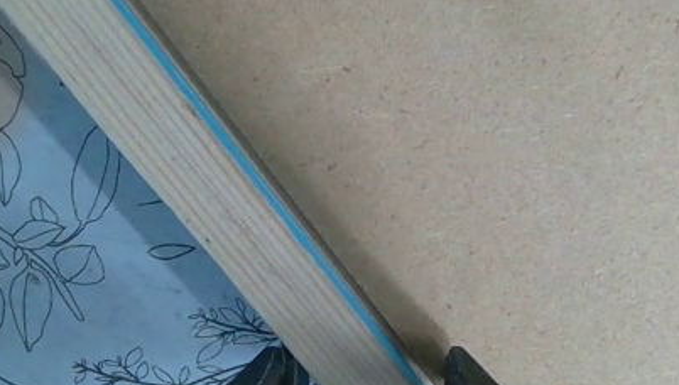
<question>How far is pixel (664, 363) from me, looking through this camera? In metres, please.</question>
<answer>0.153 m</answer>
<question>I'm wondering how far pixel (419, 68) is from pixel (93, 259). In metres, please.</question>
<answer>0.073 m</answer>
<question>I need to know if pixel (419, 68) is closer than 0.09 m to the camera.</question>
<answer>No</answer>
<question>How distant is pixel (662, 149) from pixel (664, 363)? In metres, please.</question>
<answer>0.048 m</answer>
<question>Where along the depth axis is pixel (93, 259), counting from the camera? In metres, please.</question>
<answer>0.146 m</answer>
